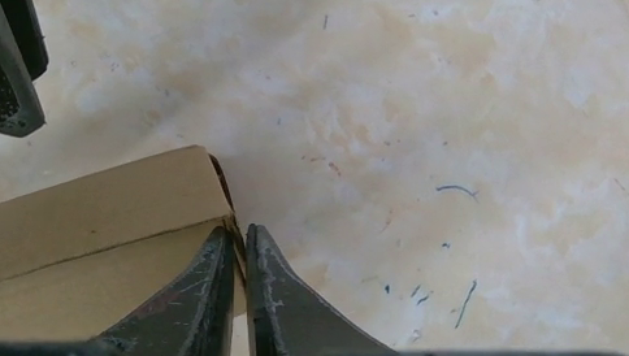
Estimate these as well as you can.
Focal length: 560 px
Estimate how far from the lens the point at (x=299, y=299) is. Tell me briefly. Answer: Roughly 3.8 inches from the viewpoint.
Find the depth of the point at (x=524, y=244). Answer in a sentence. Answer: The point at (x=524, y=244) sits about 11.3 inches away.
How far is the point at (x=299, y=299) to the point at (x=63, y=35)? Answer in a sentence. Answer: I get 8.6 inches.
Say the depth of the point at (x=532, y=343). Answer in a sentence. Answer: It's about 11.2 inches away.
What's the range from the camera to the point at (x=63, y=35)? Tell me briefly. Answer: Maybe 10.1 inches.
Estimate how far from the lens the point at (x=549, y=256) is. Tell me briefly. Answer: Somewhere near 11.3 inches.
